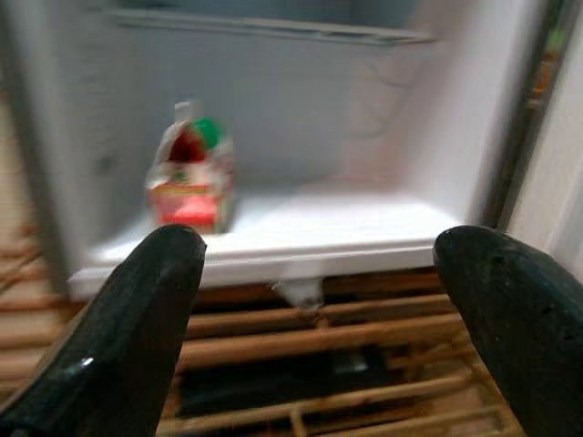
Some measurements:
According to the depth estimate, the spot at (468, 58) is 33.9 centimetres from the camera.
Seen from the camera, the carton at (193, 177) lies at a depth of 30.2 centimetres.
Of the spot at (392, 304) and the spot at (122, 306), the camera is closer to the spot at (122, 306).
